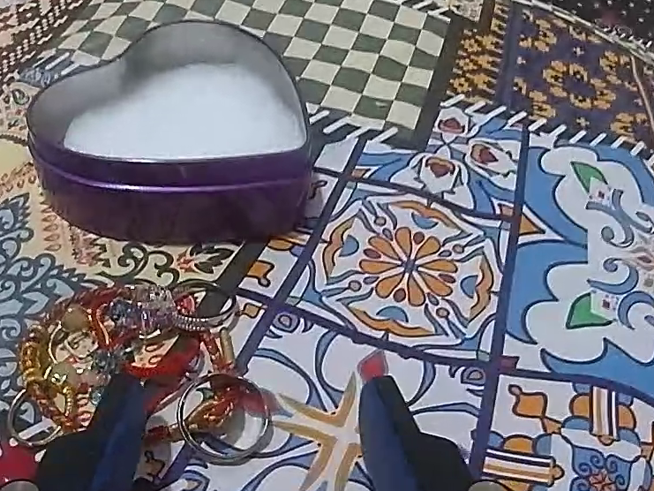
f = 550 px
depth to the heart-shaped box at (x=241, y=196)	170 millimeters
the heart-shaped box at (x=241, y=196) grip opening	94 millimeters
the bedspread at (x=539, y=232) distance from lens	176 millimeters
